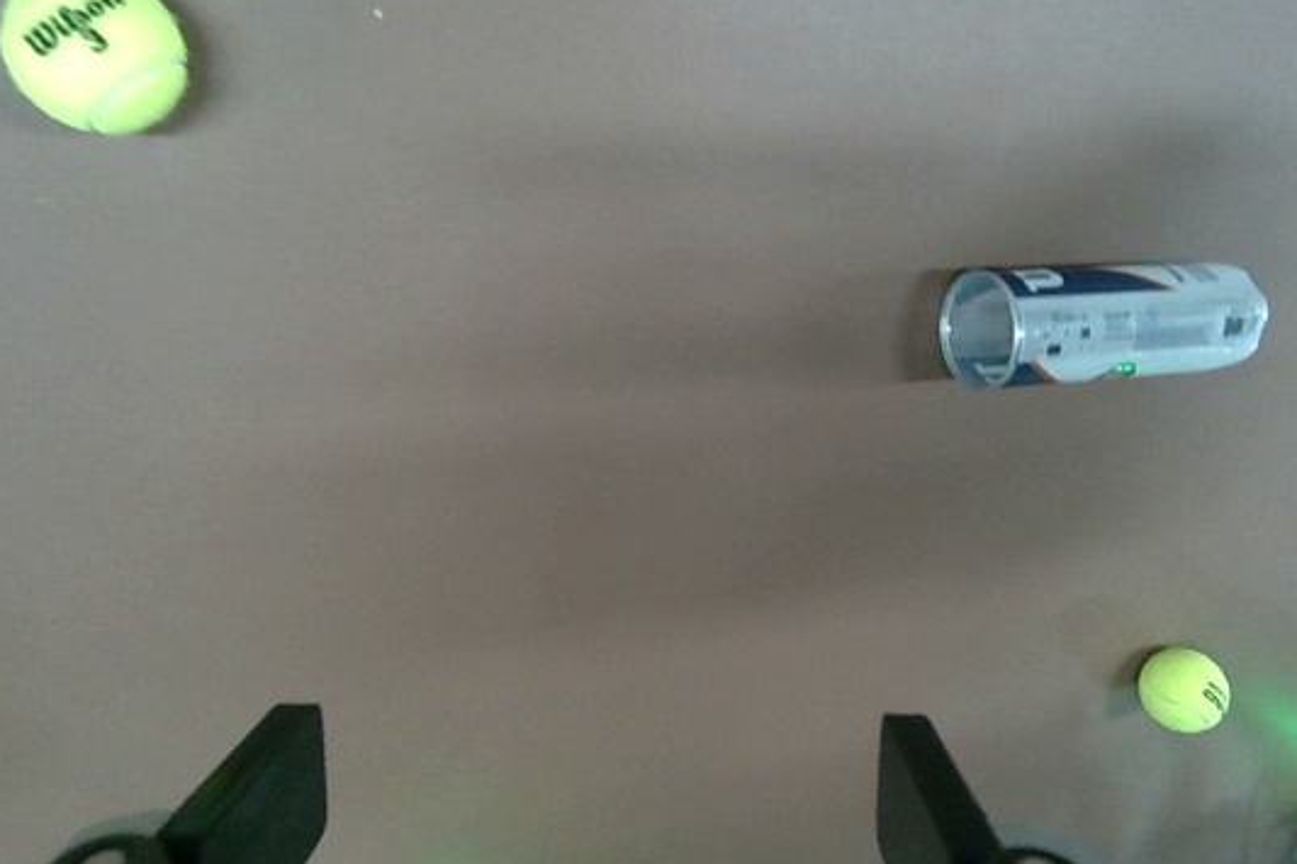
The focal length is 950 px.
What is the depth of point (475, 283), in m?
0.52
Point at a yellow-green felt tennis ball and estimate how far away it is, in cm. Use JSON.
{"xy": [88, 40], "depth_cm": 37.7}
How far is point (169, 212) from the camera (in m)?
0.46
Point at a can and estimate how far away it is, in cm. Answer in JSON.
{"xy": [1052, 324], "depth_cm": 56.5}
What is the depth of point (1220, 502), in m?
0.77
